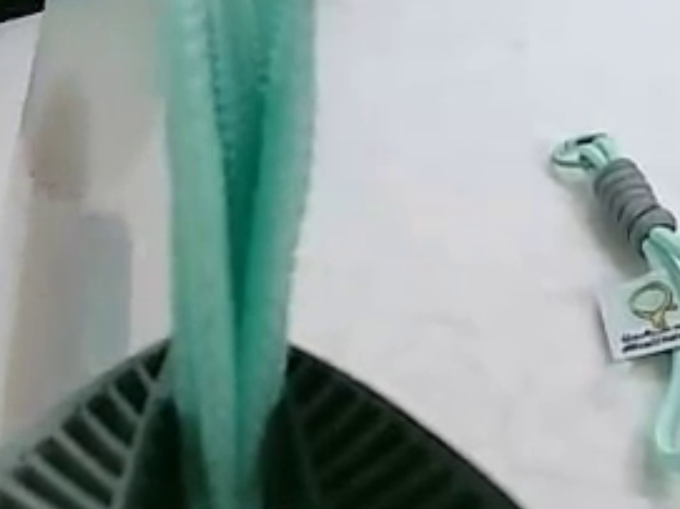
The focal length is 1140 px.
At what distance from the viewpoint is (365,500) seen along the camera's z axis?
0.345 ft

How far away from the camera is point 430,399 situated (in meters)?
0.291

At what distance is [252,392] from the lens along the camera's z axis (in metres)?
0.120

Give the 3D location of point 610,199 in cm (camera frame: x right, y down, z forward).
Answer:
(7.5, -1.6, 32.6)

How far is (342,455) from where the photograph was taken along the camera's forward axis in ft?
0.367

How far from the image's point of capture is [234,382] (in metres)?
0.120

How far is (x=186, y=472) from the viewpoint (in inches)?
4.65

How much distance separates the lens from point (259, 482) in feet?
0.393

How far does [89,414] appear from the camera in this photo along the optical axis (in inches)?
4.52

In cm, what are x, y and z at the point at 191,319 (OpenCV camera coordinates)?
(-1.5, 0.7, 12.0)

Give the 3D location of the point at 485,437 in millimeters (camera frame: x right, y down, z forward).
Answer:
(35, 44, 286)

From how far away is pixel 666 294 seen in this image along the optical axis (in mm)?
307
